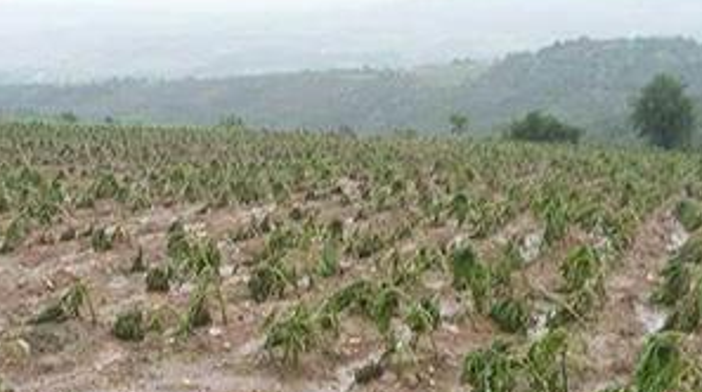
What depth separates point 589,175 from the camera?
1191 inches

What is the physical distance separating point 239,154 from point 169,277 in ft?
68.2

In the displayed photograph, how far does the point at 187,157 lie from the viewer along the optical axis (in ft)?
107

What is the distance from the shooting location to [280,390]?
8963 mm

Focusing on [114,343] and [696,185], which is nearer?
[114,343]

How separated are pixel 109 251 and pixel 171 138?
2598 centimetres

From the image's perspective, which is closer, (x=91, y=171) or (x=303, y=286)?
(x=303, y=286)

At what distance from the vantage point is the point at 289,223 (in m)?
18.7

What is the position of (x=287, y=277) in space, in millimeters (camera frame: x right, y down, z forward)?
(-788, 995, 12644)

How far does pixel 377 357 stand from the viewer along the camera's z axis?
32.7ft

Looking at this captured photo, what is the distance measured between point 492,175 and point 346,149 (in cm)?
969

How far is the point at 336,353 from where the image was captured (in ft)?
32.9

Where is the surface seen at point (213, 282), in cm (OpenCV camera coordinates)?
(-155, 98, 1163)

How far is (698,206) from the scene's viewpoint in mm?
22291

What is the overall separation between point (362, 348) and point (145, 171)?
18382 millimetres

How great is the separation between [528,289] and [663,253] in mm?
5299

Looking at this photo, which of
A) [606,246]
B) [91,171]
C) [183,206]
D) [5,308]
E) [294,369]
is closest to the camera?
[294,369]

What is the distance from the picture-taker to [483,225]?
18.6m

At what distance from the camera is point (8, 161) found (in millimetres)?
29332

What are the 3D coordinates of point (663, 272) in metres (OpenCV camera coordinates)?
(3.90, 0.97, 13.53)

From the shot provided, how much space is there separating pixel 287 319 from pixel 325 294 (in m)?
2.82

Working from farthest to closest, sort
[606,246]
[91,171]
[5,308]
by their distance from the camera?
1. [91,171]
2. [606,246]
3. [5,308]

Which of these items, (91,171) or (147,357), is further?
(91,171)
